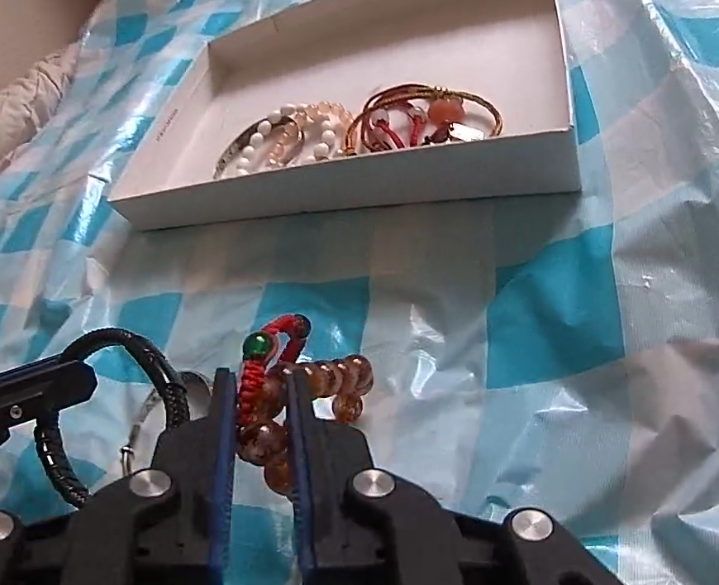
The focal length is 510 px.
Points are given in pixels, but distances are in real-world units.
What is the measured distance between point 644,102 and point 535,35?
99mm

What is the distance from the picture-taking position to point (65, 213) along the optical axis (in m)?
0.374

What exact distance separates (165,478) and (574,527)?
0.372ft

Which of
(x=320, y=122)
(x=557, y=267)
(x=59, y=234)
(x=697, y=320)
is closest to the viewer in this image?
(x=697, y=320)

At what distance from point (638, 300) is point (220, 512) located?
5.55 inches

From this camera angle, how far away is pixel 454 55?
0.273 metres

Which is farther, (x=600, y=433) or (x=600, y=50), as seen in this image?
(x=600, y=50)

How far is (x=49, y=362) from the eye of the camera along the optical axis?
0.576ft

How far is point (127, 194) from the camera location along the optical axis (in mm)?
314

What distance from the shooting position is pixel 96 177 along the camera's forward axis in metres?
0.383

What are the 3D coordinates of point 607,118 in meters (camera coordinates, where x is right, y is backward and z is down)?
(0.112, -0.196, -0.072)

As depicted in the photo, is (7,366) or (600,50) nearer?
(600,50)

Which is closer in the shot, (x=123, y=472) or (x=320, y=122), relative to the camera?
(x=123, y=472)

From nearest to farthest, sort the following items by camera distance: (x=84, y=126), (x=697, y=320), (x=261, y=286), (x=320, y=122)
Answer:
1. (x=697, y=320)
2. (x=261, y=286)
3. (x=320, y=122)
4. (x=84, y=126)

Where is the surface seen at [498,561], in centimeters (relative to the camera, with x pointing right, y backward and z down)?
(2.4, -7.0, 4.2)

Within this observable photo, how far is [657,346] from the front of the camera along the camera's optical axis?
13.7 centimetres

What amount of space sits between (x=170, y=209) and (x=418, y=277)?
6.53 inches

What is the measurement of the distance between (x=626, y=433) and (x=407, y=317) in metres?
0.098

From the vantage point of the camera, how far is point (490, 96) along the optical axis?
24.4cm

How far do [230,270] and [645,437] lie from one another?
209 mm

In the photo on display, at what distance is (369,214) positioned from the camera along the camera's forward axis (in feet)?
0.785

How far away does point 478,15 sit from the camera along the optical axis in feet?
0.924

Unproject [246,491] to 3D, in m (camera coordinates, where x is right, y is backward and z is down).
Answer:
(-0.038, -0.172, 0.073)
